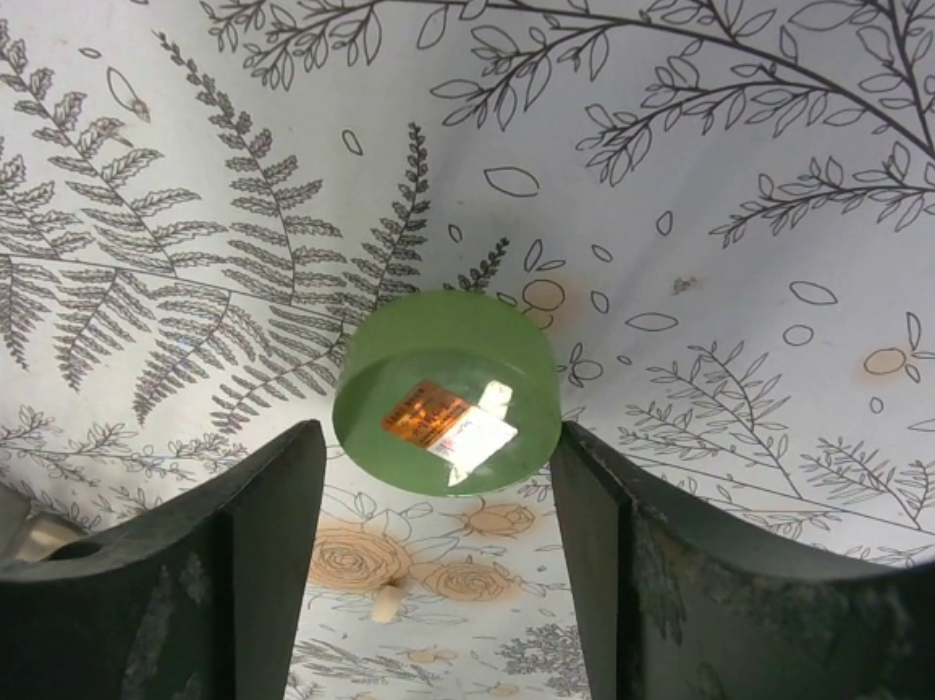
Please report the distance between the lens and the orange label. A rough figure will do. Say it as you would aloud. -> Thirteen centimetres
